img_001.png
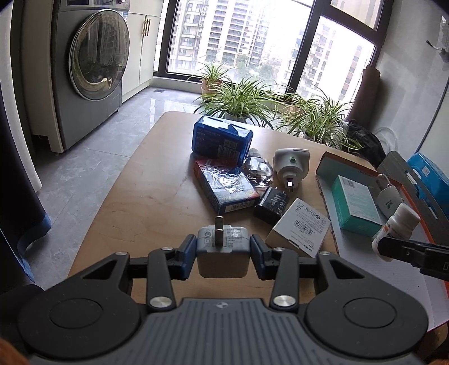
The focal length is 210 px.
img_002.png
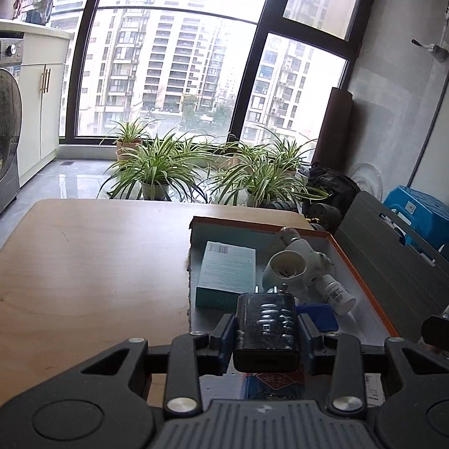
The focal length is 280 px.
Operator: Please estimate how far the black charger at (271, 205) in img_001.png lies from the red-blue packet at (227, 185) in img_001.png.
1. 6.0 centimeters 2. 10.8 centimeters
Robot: 1. 6.0 centimeters
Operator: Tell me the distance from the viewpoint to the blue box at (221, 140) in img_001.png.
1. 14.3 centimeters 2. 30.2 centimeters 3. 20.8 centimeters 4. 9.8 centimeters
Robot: 2. 30.2 centimeters
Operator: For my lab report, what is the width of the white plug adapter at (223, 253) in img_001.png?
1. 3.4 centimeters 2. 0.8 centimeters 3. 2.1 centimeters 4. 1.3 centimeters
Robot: 1. 3.4 centimeters
